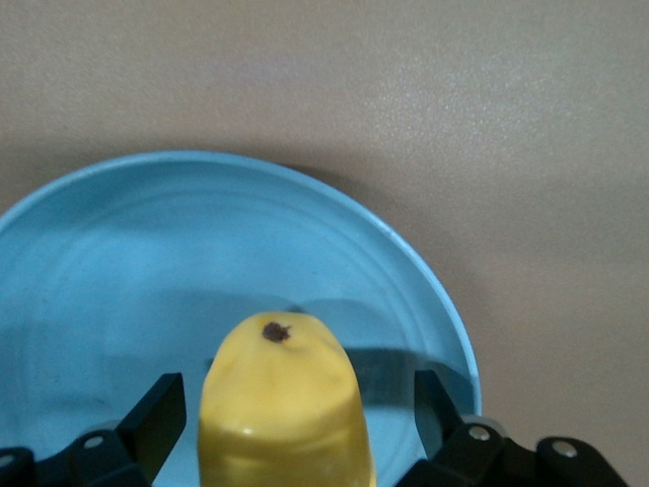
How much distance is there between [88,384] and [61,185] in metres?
0.084

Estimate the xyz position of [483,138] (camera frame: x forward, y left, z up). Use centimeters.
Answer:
(13.9, -5.5, 3.8)

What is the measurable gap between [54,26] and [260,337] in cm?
12.8

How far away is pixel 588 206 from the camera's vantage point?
0.467 ft

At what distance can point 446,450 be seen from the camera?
0.334 ft

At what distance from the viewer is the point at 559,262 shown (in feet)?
0.483

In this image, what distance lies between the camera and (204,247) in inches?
5.64

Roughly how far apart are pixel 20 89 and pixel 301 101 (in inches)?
3.99

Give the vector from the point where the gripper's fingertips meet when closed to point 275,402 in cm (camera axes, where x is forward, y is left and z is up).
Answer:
(-4.9, 0.4, 1.4)

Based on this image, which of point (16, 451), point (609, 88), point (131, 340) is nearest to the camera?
point (16, 451)

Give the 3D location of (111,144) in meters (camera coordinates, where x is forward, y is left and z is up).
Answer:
(0.143, 0.079, 0.037)

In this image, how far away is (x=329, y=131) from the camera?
0.140 metres

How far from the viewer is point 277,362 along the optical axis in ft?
0.396

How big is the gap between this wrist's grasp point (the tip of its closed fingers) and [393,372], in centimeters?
4.1

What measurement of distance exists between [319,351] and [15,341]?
4.67 inches

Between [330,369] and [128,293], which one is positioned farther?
[128,293]

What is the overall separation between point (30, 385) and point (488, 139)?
0.199m

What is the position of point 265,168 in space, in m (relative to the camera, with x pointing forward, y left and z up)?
(0.124, 0.020, 0.024)

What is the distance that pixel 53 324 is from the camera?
15.0cm

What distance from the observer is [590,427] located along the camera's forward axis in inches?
6.37

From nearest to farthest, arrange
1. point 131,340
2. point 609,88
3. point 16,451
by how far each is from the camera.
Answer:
point 16,451, point 609,88, point 131,340

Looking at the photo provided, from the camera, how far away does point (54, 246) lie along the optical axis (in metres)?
0.138

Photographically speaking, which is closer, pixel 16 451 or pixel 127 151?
pixel 16 451

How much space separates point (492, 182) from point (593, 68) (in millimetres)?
49

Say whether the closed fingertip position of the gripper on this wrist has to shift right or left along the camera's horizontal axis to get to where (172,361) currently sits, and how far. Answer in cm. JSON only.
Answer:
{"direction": "left", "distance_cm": 5.0}

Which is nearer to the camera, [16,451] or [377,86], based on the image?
[16,451]
